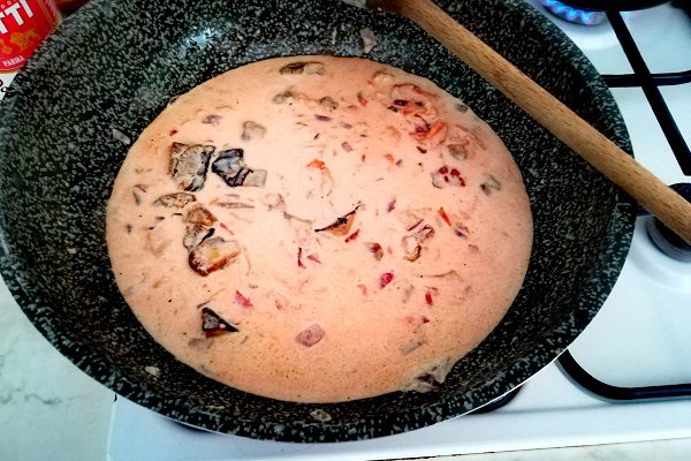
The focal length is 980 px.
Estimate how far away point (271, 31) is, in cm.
52.8
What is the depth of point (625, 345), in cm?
43.0
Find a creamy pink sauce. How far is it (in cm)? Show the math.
Location: (304, 274)
Edge pixels: (107, 229), (529, 233)
Size in pixels = sqrt((529 - 107)^2 + (233 - 229)^2) = 422 px
Actual size: about 20.0 cm
Distance from the camera = focal length * actual size / size in pixels = 980 * 20.0 / 422 = 46.4 cm
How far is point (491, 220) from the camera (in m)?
0.473
